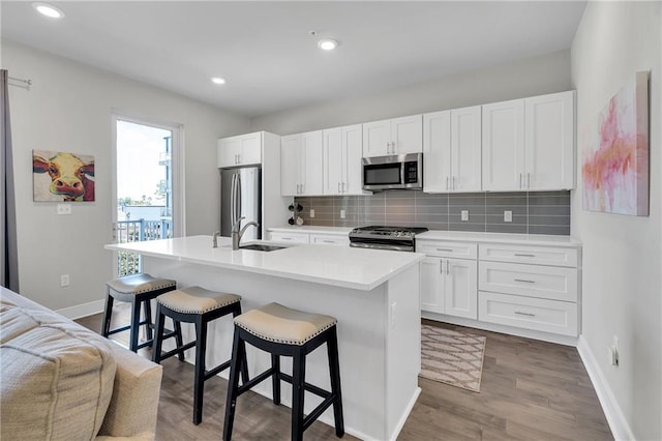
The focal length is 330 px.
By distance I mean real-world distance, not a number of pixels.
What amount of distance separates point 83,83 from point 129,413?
12.9ft

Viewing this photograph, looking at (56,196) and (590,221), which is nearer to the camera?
(590,221)

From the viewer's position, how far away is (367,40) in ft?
9.91

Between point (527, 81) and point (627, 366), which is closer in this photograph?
point (627, 366)

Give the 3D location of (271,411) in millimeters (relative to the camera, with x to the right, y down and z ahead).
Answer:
(-350, 1122, 1923)

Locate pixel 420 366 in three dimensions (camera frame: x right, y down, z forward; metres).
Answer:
(0.65, 1.06, 2.37)

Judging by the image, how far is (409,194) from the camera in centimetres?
409

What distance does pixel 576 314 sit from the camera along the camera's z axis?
8.86ft

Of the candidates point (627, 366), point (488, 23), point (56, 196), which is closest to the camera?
point (627, 366)

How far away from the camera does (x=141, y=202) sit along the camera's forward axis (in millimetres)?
4316

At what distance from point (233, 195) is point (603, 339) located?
2.65m

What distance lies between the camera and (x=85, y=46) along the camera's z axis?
311 centimetres

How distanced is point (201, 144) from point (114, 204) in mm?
1469

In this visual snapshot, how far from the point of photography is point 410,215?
409 centimetres

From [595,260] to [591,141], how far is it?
82cm

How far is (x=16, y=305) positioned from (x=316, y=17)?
265cm

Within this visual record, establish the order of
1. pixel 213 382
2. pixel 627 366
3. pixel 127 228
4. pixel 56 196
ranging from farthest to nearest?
pixel 127 228 > pixel 56 196 > pixel 213 382 > pixel 627 366

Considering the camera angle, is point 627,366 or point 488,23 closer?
point 627,366

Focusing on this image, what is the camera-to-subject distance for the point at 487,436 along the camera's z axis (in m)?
1.72

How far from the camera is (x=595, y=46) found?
2.27 metres

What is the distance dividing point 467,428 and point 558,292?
1614 millimetres

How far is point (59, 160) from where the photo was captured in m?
3.34

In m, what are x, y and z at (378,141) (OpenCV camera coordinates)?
(0.57, -0.95, 3.94)
